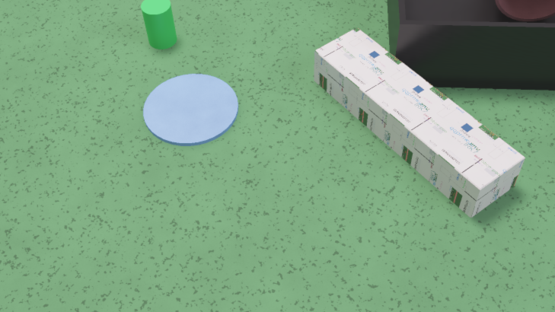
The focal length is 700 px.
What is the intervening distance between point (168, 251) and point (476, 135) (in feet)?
0.870

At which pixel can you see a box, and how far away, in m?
[418, 122], 0.577 m

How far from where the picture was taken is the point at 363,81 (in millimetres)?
609

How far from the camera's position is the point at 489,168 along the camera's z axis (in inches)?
21.43

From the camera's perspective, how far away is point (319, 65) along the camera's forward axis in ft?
2.109

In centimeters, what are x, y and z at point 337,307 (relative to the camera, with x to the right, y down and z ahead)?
(4.5, 11.2, 51.6)

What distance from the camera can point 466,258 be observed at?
0.540 meters

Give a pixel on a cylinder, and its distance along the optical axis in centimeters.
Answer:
(159, 22), 67.5 centimeters

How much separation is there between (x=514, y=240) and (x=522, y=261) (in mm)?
19

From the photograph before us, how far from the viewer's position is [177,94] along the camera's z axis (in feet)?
2.148

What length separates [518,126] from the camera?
2.044 ft

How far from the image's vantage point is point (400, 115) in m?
0.582

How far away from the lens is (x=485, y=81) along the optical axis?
2.121 feet

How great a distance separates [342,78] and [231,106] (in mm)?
106

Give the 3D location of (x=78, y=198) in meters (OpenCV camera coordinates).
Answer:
(-0.168, 0.036, 0.586)

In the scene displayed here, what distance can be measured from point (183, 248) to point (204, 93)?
0.168 meters

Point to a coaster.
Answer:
(190, 109)
